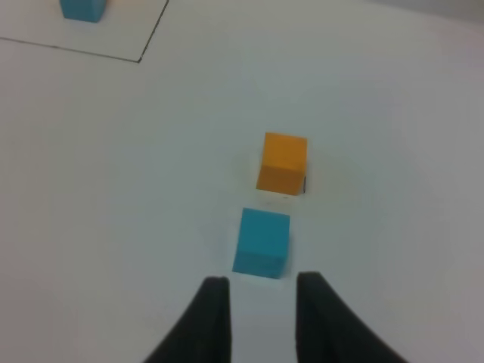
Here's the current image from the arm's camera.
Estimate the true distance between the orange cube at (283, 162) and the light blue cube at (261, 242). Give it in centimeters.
8.4 centimetres
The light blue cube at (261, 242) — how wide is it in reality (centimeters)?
4.1 centimetres
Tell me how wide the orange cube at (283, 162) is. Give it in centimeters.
4.1 centimetres
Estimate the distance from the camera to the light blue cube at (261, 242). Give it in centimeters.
36.1 centimetres
